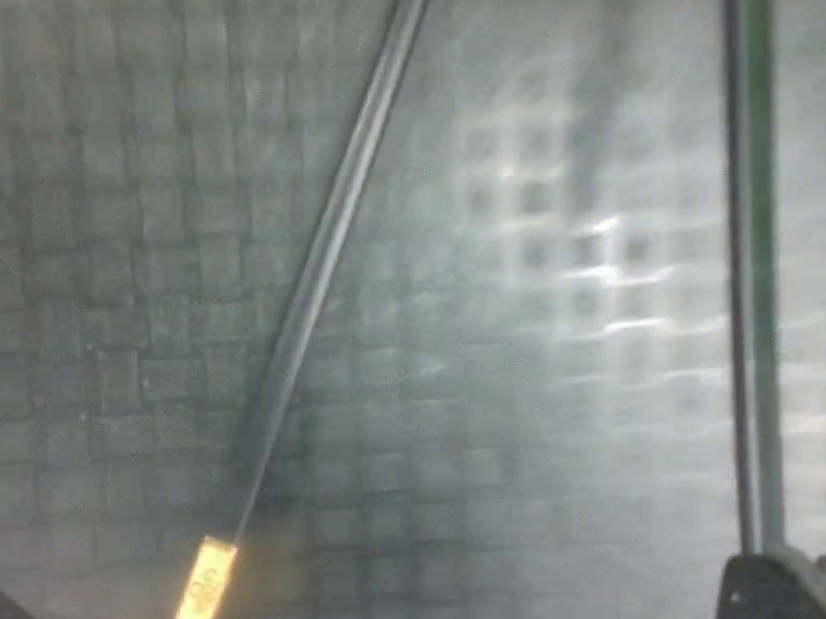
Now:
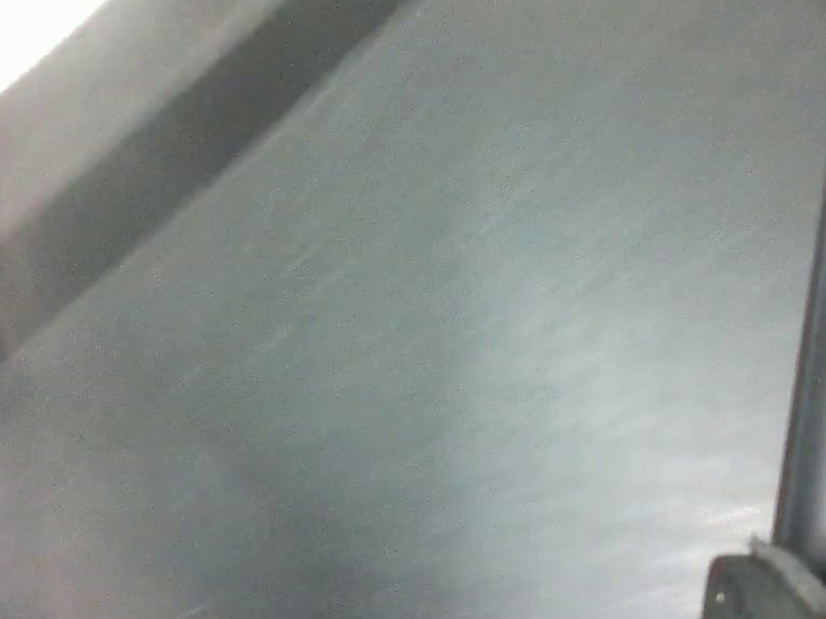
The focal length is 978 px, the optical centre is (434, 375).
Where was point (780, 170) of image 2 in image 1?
out of view
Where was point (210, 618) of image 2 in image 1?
out of view
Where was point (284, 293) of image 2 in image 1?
out of view
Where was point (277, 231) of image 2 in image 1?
out of view
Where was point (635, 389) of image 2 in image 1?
out of view
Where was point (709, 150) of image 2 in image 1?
out of view
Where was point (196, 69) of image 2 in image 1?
out of view
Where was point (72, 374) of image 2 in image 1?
out of view
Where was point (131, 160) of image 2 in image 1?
out of view
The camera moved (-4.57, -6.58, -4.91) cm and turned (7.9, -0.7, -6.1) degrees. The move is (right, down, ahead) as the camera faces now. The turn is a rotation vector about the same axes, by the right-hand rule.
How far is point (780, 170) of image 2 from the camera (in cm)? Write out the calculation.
Match in image 1: out of view, so can't triangulate
Depth by eye ≈ 25.6 cm
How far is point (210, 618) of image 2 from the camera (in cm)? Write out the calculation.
Match in image 1: out of view, so can't triangulate
Depth by eye ≈ 24.3 cm
